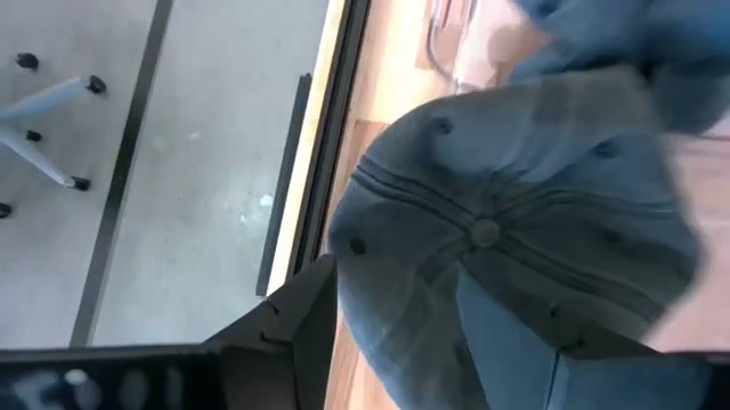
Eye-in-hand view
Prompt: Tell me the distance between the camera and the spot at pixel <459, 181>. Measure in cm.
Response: roughly 16.6 cm

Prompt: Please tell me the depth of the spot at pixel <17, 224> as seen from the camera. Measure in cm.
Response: roughly 146.1 cm

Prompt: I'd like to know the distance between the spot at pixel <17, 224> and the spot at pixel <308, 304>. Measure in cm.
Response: roughly 196.4 cm

